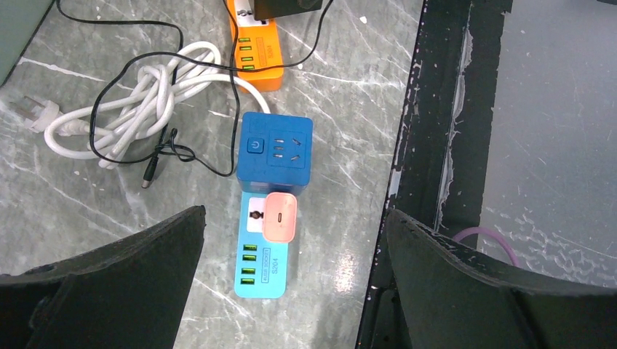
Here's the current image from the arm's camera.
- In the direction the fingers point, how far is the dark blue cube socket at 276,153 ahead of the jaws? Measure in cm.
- 9.6 cm
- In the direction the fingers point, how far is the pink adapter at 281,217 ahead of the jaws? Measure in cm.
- 6.1 cm
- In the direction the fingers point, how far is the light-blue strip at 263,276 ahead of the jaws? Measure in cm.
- 3.3 cm
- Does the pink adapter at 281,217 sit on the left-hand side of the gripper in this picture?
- Yep
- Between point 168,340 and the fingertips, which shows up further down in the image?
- Point 168,340
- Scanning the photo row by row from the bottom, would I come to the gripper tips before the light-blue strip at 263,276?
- Nope
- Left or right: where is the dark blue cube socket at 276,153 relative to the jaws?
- Left
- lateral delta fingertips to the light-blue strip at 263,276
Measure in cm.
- Left by 3.6 cm
